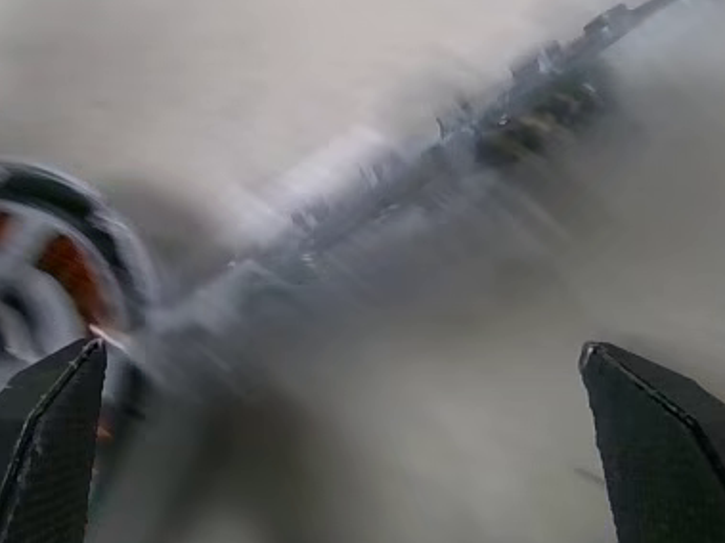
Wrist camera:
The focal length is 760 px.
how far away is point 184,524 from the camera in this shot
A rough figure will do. 12 cm
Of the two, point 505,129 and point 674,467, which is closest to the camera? Point 674,467
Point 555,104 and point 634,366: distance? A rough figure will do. 4 cm
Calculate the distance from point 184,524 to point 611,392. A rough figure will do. 7 cm
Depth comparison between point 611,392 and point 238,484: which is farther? Point 238,484
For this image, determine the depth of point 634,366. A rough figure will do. 10 cm
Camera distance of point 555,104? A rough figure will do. 12 cm
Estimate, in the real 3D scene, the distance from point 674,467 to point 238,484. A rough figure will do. 6 cm
